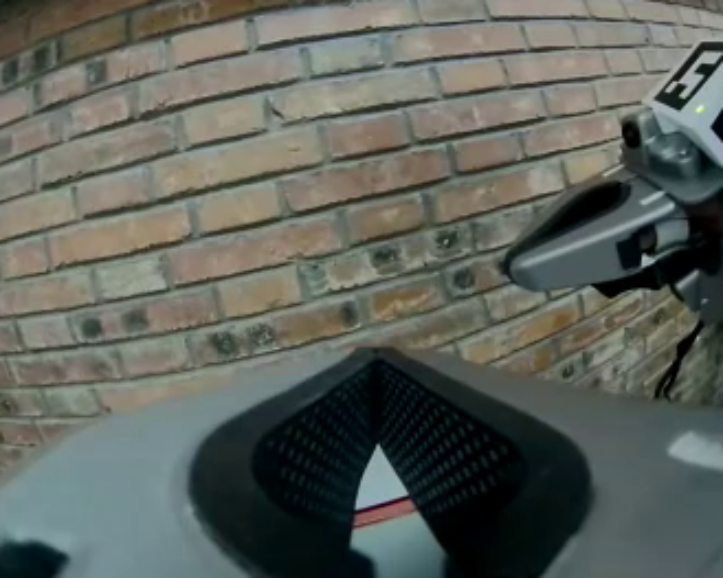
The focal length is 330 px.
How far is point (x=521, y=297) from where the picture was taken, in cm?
Roughly 51.2 centimeters from the viewpoint.
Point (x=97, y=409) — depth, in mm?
461 millimeters from the camera.
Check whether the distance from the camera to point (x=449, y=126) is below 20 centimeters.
no
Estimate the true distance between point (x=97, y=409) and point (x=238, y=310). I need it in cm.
I'd say 30.6 centimeters.
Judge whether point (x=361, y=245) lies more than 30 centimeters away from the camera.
yes
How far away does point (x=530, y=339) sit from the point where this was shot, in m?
I'd estimate 0.536 meters.
